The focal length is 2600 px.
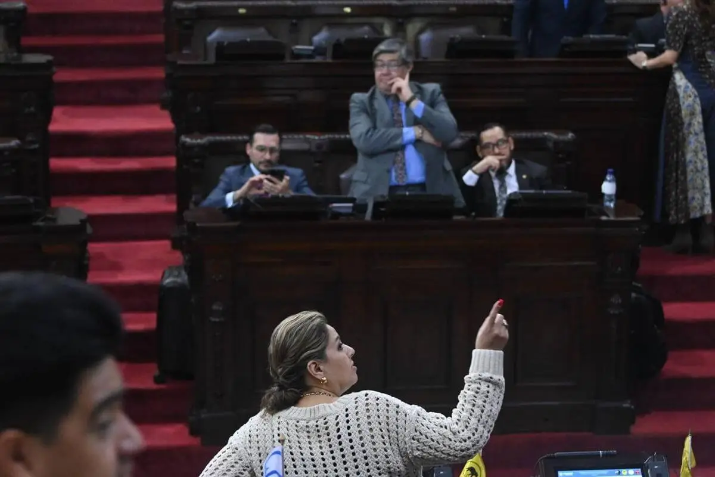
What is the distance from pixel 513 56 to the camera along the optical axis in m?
12.5

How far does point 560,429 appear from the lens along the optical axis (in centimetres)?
1017

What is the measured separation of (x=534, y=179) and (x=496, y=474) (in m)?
1.66

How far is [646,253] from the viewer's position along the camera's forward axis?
41.1ft

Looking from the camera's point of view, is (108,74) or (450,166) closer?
(450,166)

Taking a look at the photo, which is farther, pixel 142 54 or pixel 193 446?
pixel 142 54

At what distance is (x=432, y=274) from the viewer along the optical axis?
32.6ft

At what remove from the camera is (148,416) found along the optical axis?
1038 centimetres

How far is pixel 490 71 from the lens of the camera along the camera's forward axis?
12.3 metres

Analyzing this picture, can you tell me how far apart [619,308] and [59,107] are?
545 centimetres

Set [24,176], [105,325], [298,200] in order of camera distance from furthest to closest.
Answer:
[24,176]
[298,200]
[105,325]

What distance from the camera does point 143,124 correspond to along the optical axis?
1395 centimetres

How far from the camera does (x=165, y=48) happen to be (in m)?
15.2

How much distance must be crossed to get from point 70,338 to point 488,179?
29.8 feet

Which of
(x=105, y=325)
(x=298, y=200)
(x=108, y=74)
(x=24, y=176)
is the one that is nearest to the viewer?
(x=105, y=325)

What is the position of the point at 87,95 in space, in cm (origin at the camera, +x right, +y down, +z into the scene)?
(-152, -81, 1467)

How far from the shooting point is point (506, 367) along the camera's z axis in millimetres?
10062

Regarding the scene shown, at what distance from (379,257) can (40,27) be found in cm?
628

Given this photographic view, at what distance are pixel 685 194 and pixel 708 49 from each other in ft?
2.26

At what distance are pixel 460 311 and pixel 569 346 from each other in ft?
1.51

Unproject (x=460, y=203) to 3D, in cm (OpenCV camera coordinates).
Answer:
(43, -15, 1090)

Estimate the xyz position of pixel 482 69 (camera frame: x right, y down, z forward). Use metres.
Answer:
(0.59, -0.80, 12.34)

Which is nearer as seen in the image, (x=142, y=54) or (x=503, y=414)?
(x=503, y=414)
